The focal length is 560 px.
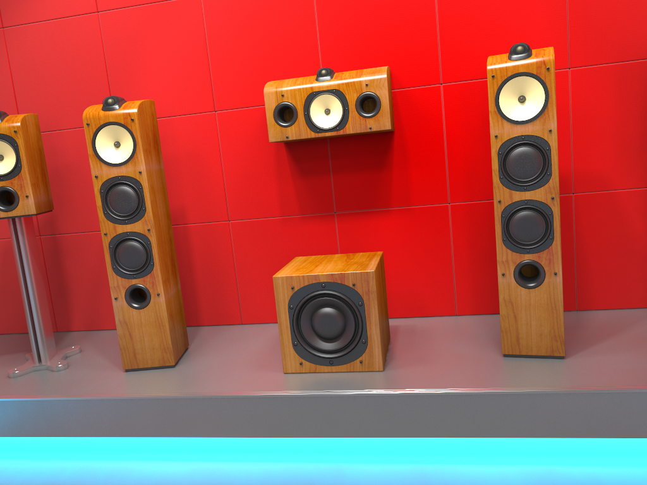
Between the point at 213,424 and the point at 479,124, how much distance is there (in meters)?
1.57

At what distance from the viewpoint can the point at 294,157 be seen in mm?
2493

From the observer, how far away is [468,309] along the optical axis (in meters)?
2.47

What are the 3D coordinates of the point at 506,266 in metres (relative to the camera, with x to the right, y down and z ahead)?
(0.62, 0.08, 1.90)

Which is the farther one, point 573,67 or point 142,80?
point 142,80

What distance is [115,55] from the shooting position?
2.57m

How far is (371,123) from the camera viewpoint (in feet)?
7.16

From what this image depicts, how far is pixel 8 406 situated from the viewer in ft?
6.71

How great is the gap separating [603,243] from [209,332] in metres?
1.76

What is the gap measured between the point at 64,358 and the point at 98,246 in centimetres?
58

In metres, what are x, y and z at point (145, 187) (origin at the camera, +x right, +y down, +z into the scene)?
(-0.66, -0.20, 2.08)

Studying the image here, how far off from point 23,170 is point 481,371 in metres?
1.86

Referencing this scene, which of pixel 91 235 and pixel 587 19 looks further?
pixel 91 235

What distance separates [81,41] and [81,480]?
1.89 m

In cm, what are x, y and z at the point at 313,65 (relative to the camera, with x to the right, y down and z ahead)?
(-4, -76, 241)

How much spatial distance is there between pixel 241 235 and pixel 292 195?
310mm

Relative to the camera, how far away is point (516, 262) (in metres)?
1.89

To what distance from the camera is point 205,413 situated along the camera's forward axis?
6.22ft

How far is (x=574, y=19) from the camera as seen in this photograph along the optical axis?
2.20m

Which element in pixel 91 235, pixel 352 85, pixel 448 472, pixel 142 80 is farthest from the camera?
pixel 91 235

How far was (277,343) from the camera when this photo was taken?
236cm

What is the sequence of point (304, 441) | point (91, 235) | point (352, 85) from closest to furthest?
point (304, 441) < point (352, 85) < point (91, 235)

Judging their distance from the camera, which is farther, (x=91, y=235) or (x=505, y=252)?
(x=91, y=235)
